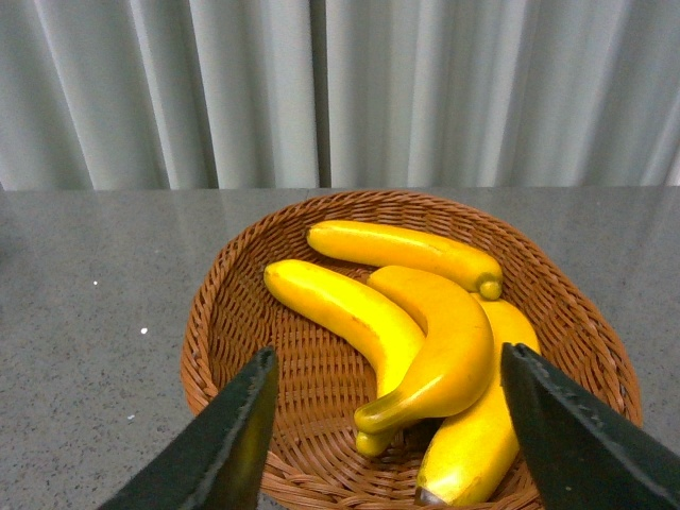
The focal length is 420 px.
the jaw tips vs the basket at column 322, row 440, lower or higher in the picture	higher
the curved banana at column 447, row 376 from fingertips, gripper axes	right by 47 millimeters; down by 90 millimeters; forward by 82 millimeters
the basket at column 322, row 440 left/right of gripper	left
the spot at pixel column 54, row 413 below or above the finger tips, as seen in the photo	below
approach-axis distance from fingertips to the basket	87 millimeters
